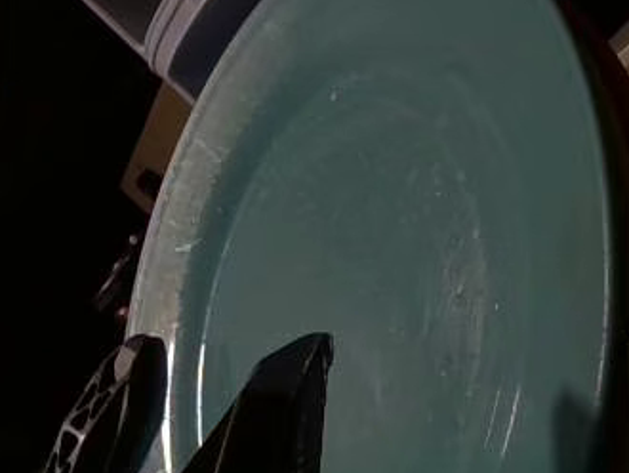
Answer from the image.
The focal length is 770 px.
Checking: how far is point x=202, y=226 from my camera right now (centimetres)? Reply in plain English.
In this image, the depth of point x=202, y=226 is roughly 27.2 centimeters.
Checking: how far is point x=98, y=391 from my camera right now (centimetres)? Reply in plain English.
In this image, the depth of point x=98, y=391 is roughly 29.3 centimeters.
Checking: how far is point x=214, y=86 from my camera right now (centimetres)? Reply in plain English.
In this image, the depth of point x=214, y=86 is roughly 27.3 centimeters.
